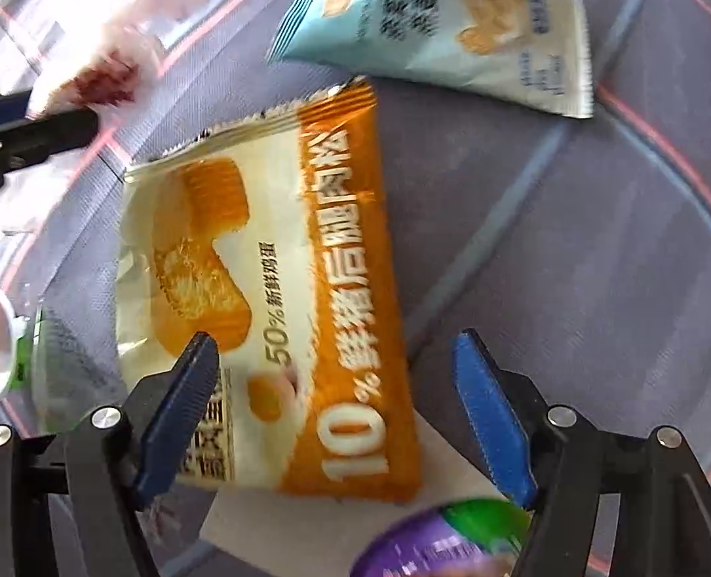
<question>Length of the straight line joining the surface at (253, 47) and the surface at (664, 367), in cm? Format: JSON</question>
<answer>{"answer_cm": 22.8}</answer>
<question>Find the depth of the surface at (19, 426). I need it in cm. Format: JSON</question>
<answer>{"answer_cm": 14.9}</answer>
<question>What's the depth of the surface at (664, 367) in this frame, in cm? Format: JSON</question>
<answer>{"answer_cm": 12.9}</answer>
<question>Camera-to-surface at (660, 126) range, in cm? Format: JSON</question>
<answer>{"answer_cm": 13.5}</answer>
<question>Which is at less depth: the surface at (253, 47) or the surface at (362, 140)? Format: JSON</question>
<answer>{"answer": "surface at (362, 140)"}</answer>
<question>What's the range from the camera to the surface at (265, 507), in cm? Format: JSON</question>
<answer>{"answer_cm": 13.7}</answer>
